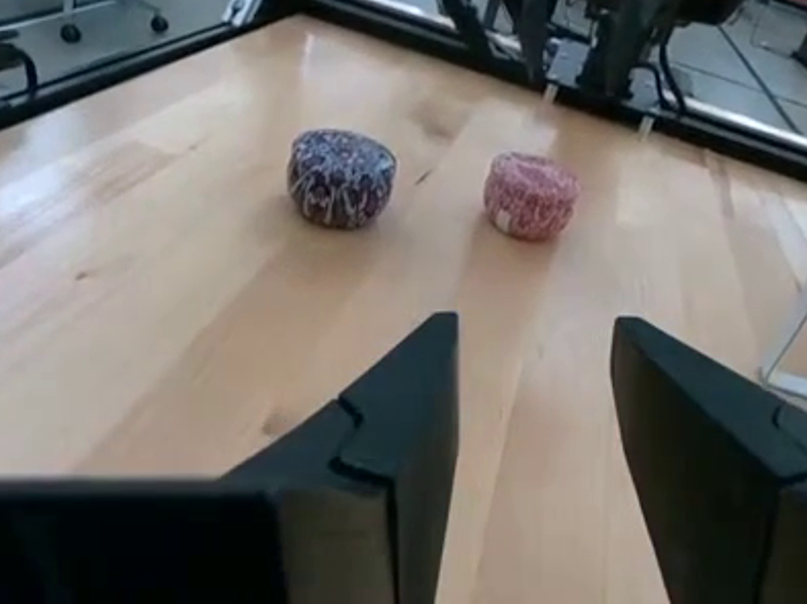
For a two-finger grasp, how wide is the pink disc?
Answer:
5.7 centimeters
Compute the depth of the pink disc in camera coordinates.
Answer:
42.3 centimeters
